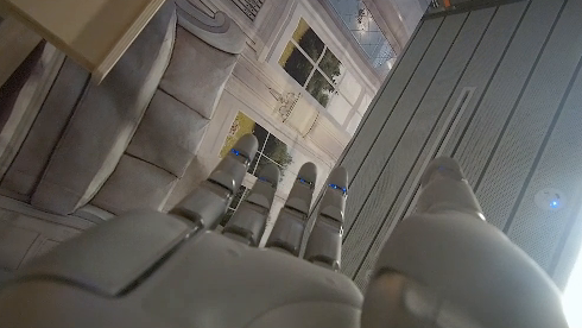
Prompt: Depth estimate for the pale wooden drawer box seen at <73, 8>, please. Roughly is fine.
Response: 31 centimetres.

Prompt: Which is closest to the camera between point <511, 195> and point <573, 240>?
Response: Point <573, 240>.

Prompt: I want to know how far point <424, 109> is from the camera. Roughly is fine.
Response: 172 centimetres.

